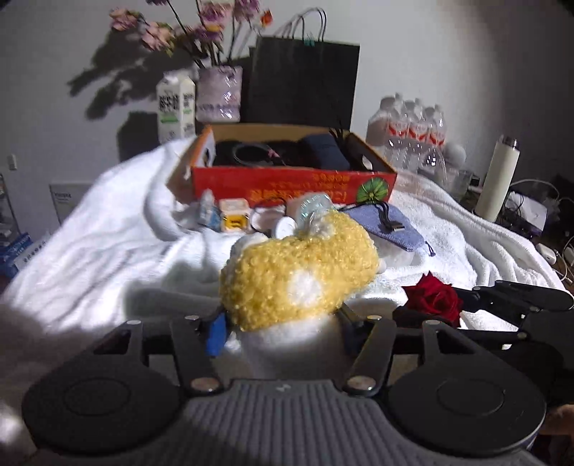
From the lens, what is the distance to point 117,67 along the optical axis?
614 mm

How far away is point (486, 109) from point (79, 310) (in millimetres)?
1020

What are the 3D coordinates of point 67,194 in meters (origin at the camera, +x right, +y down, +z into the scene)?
(-0.960, -0.199, 0.883)

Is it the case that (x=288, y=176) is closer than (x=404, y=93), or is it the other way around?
(x=288, y=176)

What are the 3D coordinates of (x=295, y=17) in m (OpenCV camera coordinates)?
(0.029, -0.588, 0.527)

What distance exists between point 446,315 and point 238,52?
29.63 inches

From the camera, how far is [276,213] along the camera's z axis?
404mm

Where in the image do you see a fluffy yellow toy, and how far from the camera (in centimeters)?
[300, 274], 11.1 centimeters

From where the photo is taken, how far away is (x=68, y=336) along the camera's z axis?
175mm

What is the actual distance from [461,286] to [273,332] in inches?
11.34

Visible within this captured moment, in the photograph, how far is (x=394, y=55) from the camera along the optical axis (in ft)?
1.819

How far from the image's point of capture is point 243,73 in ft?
1.901

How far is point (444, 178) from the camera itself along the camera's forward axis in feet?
1.563

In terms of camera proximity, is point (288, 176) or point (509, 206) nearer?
point (288, 176)

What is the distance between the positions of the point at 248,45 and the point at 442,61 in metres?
0.546

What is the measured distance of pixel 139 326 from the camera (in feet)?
0.274

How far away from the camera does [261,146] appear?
521 millimetres
